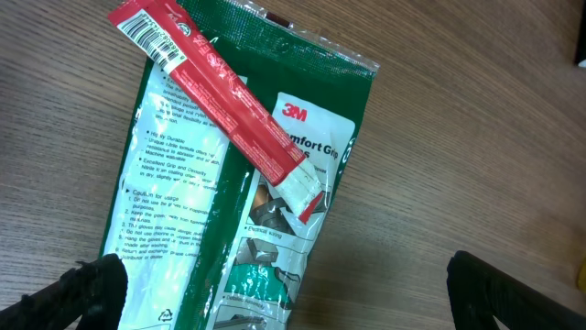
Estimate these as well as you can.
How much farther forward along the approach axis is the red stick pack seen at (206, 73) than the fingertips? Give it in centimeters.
9.0 cm

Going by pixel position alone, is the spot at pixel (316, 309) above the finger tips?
no

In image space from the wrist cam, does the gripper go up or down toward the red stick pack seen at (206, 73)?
up

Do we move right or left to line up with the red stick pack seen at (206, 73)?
left

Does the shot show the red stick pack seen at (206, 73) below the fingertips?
no

